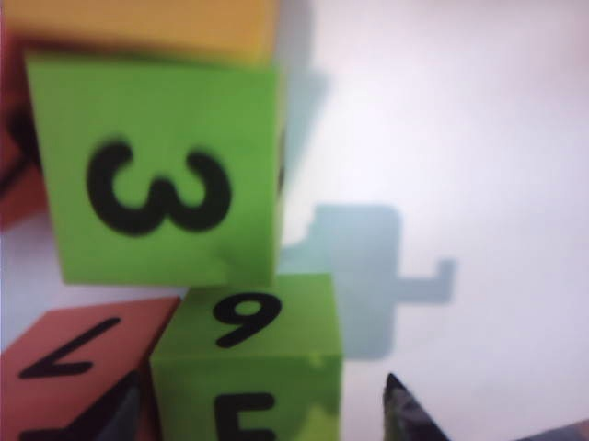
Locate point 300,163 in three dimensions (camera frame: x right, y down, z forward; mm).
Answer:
(-1, -20, 142)

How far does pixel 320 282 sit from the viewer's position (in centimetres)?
15.0

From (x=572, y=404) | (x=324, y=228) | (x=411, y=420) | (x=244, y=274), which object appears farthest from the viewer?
(x=572, y=404)

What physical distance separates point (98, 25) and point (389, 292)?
125mm

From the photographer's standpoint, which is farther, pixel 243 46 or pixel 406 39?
pixel 406 39

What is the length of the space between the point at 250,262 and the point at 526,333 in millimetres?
124

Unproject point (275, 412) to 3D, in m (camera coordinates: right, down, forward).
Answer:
(-0.007, 0.053, 0.116)

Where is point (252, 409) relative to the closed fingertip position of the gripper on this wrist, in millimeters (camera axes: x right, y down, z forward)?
(-4, 14, 21)

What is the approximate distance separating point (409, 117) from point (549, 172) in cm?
5.3

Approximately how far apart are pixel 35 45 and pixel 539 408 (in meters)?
0.212

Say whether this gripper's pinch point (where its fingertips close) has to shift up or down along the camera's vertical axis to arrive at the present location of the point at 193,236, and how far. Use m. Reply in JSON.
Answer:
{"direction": "up", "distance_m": 0.034}

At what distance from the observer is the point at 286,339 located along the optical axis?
4.63 inches

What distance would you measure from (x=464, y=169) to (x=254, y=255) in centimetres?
8.4

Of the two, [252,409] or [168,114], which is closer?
[168,114]

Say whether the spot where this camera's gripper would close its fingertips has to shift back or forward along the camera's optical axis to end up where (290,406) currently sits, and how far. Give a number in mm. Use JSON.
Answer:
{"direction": "forward", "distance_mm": 21}

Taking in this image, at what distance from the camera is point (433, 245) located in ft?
0.500

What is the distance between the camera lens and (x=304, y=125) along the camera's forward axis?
13.8cm

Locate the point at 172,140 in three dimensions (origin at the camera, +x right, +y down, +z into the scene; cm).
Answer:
(-2.8, -1.7, 9.0)

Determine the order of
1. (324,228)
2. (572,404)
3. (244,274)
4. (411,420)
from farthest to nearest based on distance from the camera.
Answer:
1. (572,404)
2. (324,228)
3. (244,274)
4. (411,420)

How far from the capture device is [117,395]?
0.277ft

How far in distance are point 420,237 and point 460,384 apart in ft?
0.224

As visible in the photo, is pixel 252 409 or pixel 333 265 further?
pixel 333 265

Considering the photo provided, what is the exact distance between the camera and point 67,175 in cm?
9.2

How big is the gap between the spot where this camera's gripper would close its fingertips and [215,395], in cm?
2.6

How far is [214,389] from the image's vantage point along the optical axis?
11.4 cm

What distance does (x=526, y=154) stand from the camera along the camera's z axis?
14.1 cm

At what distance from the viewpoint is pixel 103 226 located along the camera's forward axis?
0.096 meters
